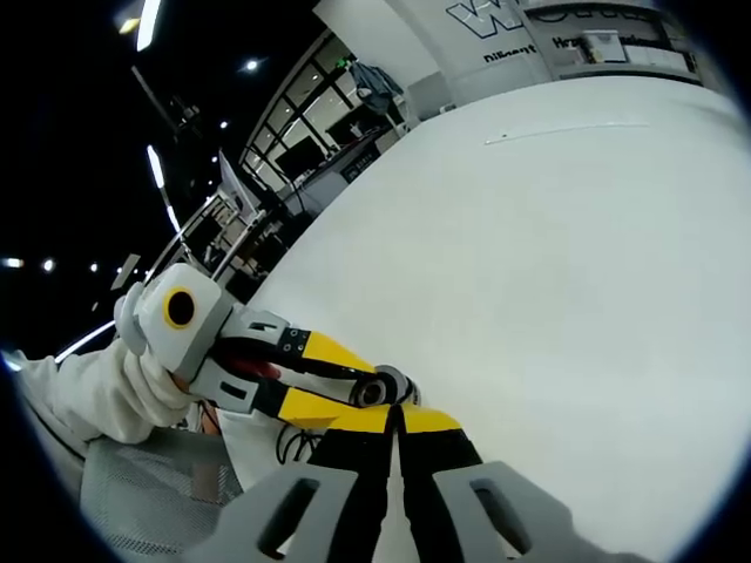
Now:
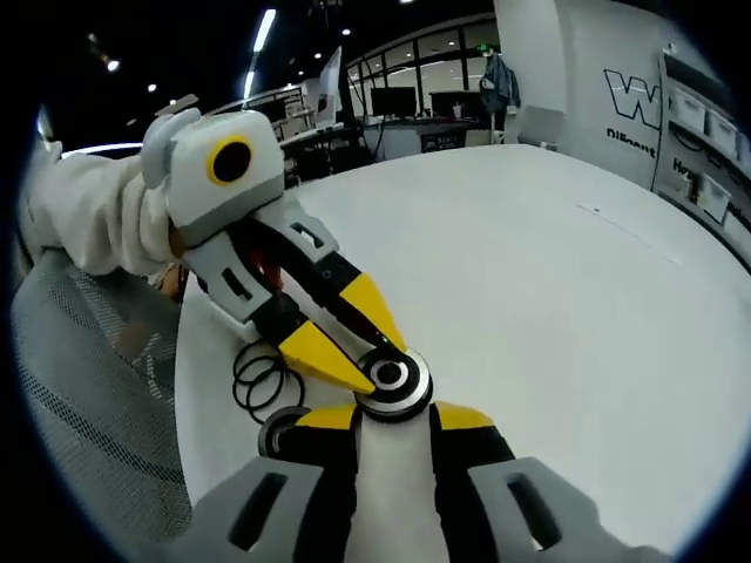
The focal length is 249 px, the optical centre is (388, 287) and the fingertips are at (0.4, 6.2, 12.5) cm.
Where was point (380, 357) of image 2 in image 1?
[362, 385]
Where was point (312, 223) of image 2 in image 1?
[263, 316]
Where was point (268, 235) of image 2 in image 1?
[237, 343]
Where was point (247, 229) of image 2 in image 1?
[222, 347]
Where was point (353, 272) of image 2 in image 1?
[305, 334]
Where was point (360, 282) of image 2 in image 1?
[313, 338]
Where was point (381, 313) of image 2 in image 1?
[340, 353]
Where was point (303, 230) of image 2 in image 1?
[259, 325]
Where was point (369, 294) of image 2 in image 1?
[324, 344]
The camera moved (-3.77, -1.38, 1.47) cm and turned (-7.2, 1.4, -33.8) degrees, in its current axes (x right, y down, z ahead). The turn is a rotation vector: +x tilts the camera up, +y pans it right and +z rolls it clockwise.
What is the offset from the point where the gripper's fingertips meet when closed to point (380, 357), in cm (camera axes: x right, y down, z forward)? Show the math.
Match in image 1: (362, 385)
Lens distortion: small
Without the rotation = (362, 385) rotated by (7.2, -1.4, 33.8) degrees = (317, 321)
Disparity in x = 317 − 380 = -63 px
Pixels from centre = 317 − 388 = -71 px
Depth = (focal length × move right − pixels from centre × move ahead) / disparity = (249 × (-3.77) − (-71) × 1.47) / (-63) = (-938.73 − (-104.37)) / (-63) = -834.36 / (-63) = 13.2 cm
Right of the camera = (x − centre x) × depth / focal length = (380 − 388) × 13.2 / 249 = -0.4 cm
Down from the camera = (y − centre y) × depth / focal length = (357 − 287) × 13.2 / 249 = 3.7 cm
Offset = (right, down, depth) − fingertips = (-0.4, 3.7, 13.2) − (0.4, 6.2, 12.5) = (-0.8, -2.5, 0.7) cm
Is that point where the fingertips would close? no
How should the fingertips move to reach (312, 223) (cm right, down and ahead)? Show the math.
Match in image 1: (263, 316)
Lens distortion: too large to triangulate
Estimated depth ≈ 14.8 cm
Right of the camera ≈ -4.8 cm
Down from the camera ≈ -4.1 cm
Offset = (right, down, depth) − fingertips = (-4.8, -4.1, 14.8) − (0.4, 6.2, 12.5) = (-5.2, -10.3, 2.3) cm
Is that point where the fingertips would close? no
